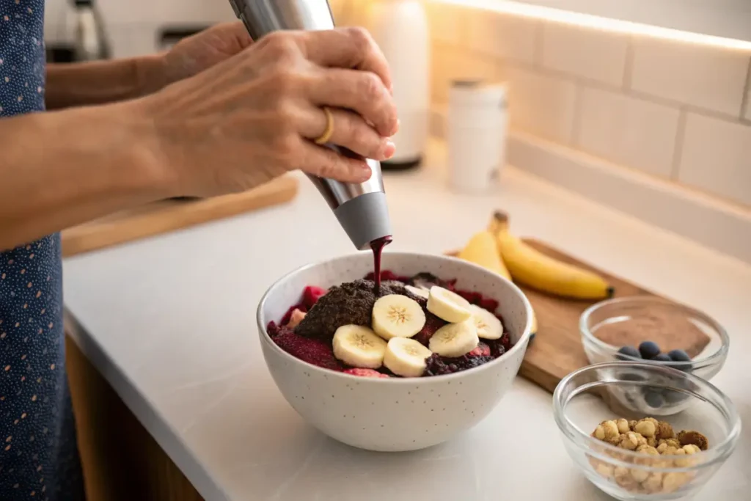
Length of the white canister (longest side)? Answer: 11 centimetres
Judging from the image, how far is the white canister at (x=477, y=134) from the small glass bowl at (x=637, y=312)? Answer: 31 centimetres
Is the white speckled bowl at (x=393, y=397) small enough across to fit a 30 centimetres opening? Answer: yes
Tell me how wide the small glass bowl at (x=637, y=312) is. Answer: 10 centimetres
would the white canister be more than 3 centimetres across Answer: yes
